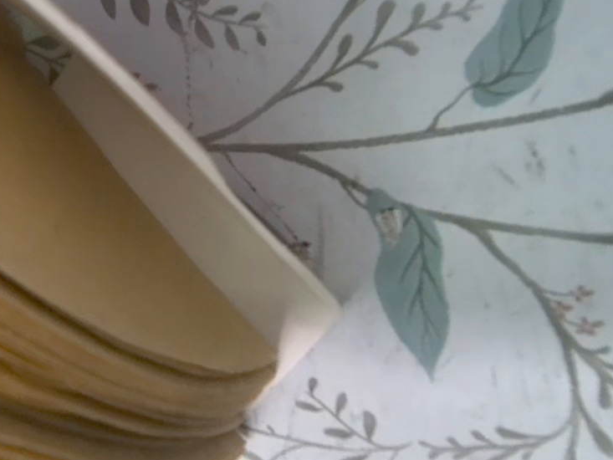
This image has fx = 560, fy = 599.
1. how far is it point [506, 391] to point [457, 85]
[mm] Number only.
64
2. I'd like the distance from the camera to point [254, 181]. [mm] Number only.
136
3. Let me know whether point [288, 301] is farther from the camera than 200 mm.
Nope.
